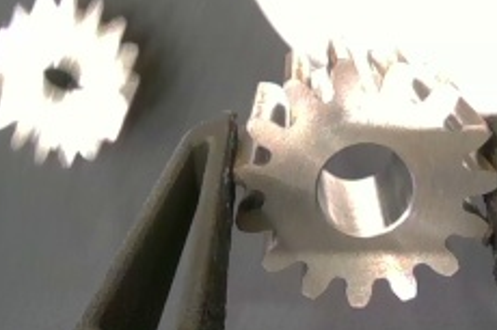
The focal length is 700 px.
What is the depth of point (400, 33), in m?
0.205
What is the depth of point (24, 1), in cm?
21.6
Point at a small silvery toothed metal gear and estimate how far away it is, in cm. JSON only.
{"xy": [329, 182], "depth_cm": 11.9}
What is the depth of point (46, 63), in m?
0.195
